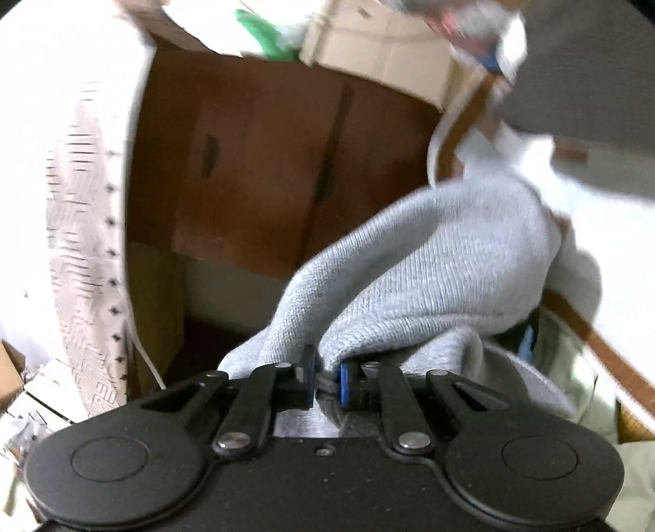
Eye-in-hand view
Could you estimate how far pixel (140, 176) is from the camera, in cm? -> 42.2 cm
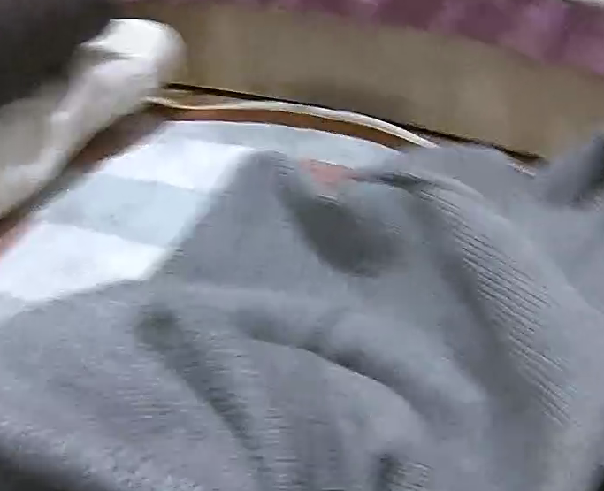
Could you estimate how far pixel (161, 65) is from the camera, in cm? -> 50.7 cm
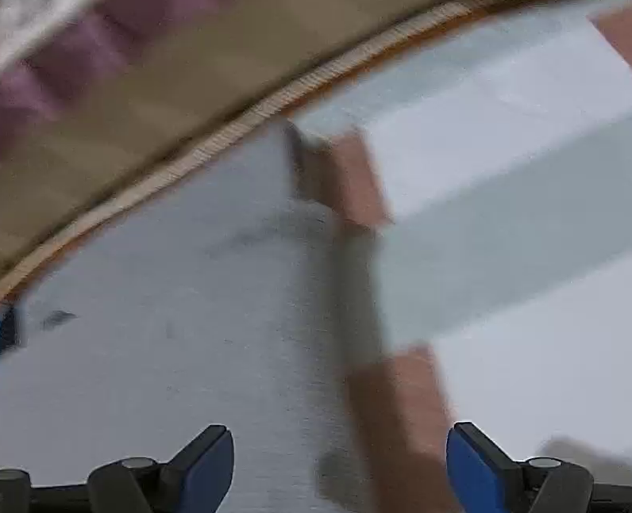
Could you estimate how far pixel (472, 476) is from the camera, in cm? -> 10.7 cm
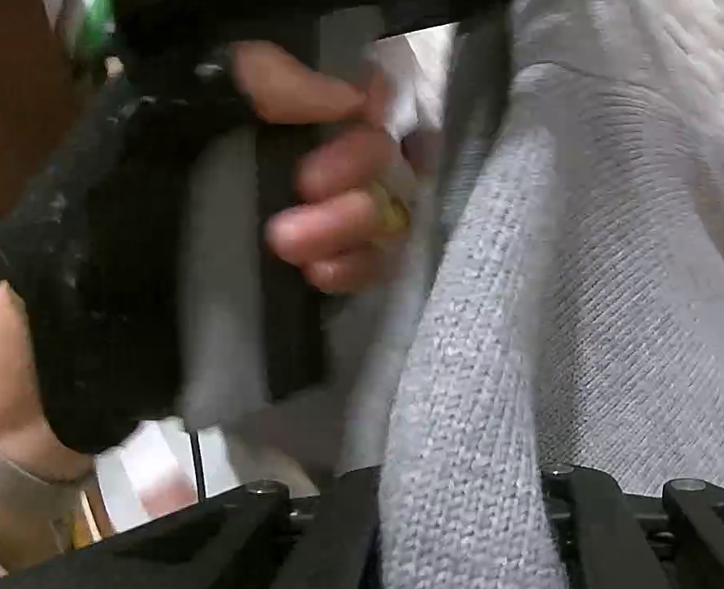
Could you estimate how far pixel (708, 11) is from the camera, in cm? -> 39.5 cm
